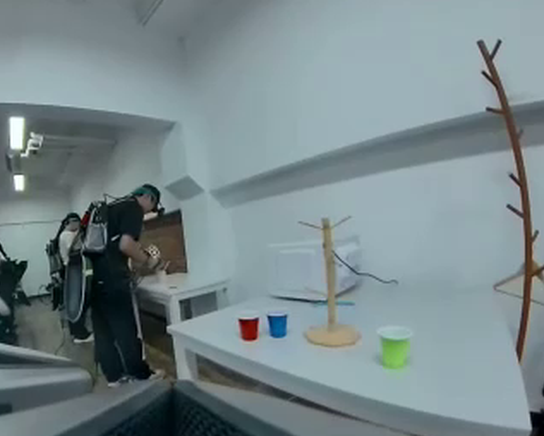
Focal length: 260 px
Looking through the camera, the surface at (x=157, y=332) is about 272 cm away.
Of the surface at (x=380, y=217) and the surface at (x=179, y=127), the one nearer the lens is the surface at (x=380, y=217).
Between the surface at (x=112, y=330) and the surface at (x=163, y=45), the one more in the foreground is the surface at (x=112, y=330).
Of the surface at (x=287, y=344) and the surface at (x=28, y=193), the camera is closer to the surface at (x=287, y=344).
